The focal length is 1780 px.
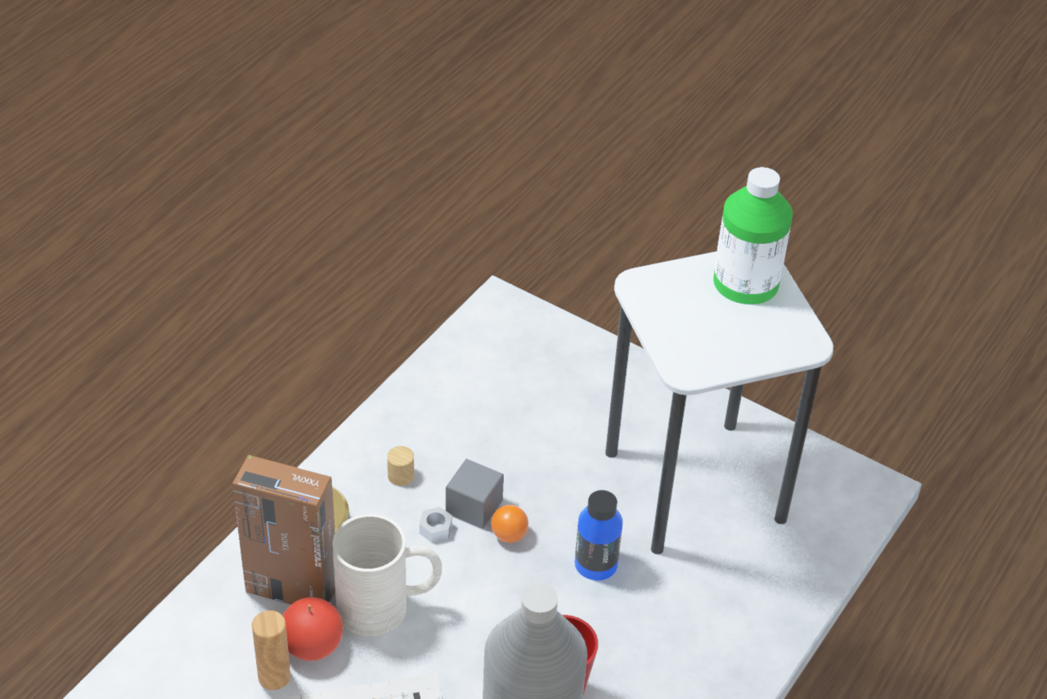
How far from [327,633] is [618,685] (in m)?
0.294

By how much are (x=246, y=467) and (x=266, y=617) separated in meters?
0.145

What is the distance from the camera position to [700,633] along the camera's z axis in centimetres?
182.6

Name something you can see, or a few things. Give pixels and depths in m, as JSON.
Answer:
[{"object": "nut", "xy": [435, 531], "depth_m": 1.884}, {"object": "cylinder", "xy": [400, 466], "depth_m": 1.923}]

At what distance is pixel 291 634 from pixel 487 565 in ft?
0.767

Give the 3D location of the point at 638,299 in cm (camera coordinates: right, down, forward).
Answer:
(11.5, -5.0, 178.5)

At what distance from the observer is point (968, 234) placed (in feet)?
10.601

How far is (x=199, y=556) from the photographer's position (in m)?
2.656

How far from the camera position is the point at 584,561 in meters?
1.852

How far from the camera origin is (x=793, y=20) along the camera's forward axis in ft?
12.071

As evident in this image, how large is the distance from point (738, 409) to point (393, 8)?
1895mm

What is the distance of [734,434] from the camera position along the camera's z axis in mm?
2019

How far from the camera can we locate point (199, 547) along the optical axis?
2.669 metres

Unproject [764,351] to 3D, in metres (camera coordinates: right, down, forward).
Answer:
(0.235, 0.002, 1.741)

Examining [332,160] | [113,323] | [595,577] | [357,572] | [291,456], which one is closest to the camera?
[357,572]

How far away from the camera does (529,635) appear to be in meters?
1.475

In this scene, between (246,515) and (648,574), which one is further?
(648,574)

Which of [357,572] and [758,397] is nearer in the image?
[357,572]
